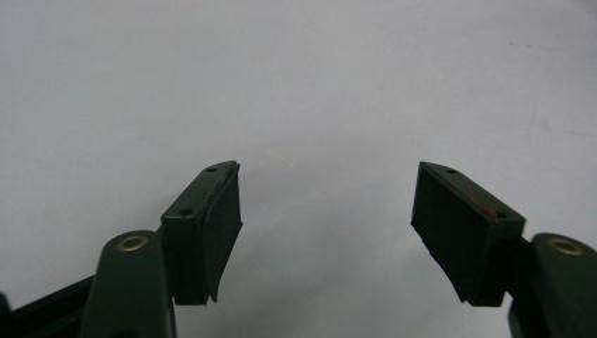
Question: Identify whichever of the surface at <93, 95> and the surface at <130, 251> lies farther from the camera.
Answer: The surface at <93, 95>.

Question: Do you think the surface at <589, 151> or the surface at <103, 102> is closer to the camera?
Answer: The surface at <103, 102>.

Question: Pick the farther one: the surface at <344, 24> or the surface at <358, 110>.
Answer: The surface at <344, 24>.

